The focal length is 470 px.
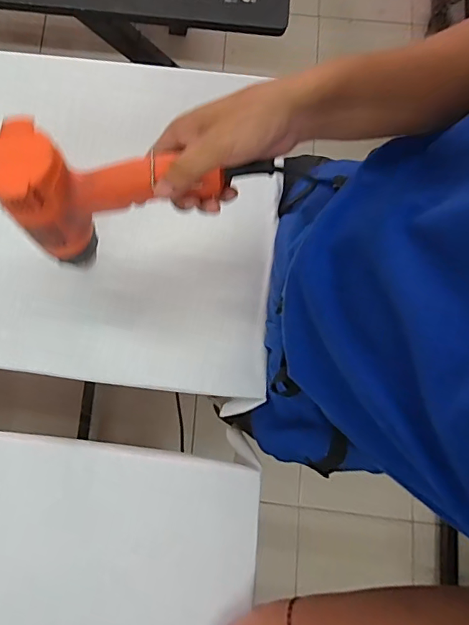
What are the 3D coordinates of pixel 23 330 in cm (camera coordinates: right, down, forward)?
(-25.3, 1.7, 51.3)

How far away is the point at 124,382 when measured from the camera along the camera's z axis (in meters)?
0.546

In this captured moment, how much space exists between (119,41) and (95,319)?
0.838 meters

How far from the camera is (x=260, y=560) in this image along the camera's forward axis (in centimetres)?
133.9

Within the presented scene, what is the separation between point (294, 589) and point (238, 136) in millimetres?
1285

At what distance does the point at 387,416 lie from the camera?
34.8 centimetres

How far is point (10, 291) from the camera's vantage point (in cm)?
50.8

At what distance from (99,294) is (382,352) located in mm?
325

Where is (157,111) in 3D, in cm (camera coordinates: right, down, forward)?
(-10.7, -27.2, 58.0)

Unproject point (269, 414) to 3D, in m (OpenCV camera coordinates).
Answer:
(0.025, 0.104, 0.567)

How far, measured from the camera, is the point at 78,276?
535 millimetres

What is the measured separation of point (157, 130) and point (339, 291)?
35.8 centimetres

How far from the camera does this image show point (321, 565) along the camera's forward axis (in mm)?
1509

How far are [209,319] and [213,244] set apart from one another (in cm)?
9.0

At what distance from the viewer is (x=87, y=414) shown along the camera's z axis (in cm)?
126.3

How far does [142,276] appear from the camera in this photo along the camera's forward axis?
0.556 metres

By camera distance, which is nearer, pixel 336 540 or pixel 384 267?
pixel 384 267

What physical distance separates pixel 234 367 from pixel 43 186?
1.047 ft

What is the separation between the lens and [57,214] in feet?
1.145
